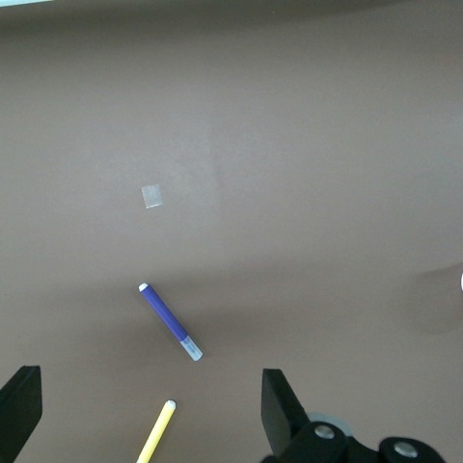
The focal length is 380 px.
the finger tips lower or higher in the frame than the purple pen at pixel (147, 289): lower
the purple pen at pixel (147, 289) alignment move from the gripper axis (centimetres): left by 3.2 / down by 4.5
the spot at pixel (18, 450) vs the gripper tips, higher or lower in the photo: lower
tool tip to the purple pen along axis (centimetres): 35.7
